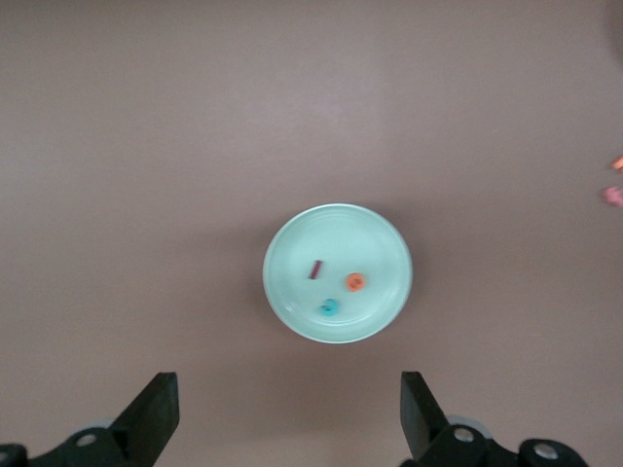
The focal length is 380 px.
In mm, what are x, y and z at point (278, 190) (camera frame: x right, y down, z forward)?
(-48, -64, 509)

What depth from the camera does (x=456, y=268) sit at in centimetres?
53.1

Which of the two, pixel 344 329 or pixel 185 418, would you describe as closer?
pixel 344 329

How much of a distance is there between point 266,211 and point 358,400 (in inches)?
12.58

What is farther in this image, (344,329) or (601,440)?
(601,440)

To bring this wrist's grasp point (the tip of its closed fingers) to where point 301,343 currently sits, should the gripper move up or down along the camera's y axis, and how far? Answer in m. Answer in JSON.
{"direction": "down", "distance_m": 0.094}

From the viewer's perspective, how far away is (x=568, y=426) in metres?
0.58

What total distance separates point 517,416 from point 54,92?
805 millimetres

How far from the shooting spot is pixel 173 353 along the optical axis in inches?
22.01

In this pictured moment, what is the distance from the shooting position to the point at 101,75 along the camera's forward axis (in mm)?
479

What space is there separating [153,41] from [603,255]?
0.67 meters

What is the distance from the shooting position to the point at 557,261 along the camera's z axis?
20.79 inches

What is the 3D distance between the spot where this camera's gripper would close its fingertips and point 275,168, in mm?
375

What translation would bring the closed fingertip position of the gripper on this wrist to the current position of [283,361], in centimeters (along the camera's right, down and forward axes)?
(-3.5, 12.2, 39.7)

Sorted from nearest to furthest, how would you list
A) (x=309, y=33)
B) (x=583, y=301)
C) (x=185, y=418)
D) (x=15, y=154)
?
(x=309, y=33)
(x=15, y=154)
(x=583, y=301)
(x=185, y=418)

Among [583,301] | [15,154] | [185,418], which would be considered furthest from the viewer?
[185,418]

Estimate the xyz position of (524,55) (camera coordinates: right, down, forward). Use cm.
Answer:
(26.5, -23.0, 47.3)

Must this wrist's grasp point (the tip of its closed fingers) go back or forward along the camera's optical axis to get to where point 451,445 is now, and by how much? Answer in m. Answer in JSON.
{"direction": "back", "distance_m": 0.064}

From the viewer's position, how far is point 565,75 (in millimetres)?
477

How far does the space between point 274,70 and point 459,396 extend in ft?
1.77

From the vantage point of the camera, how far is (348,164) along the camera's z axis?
1.647 feet

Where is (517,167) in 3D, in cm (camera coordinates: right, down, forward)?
(27.2, -9.4, 50.2)

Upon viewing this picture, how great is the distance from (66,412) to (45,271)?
8.92 inches

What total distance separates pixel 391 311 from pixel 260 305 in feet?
0.61

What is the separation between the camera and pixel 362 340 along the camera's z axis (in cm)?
55.4

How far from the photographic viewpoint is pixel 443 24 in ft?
1.53

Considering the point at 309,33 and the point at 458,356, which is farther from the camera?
the point at 458,356
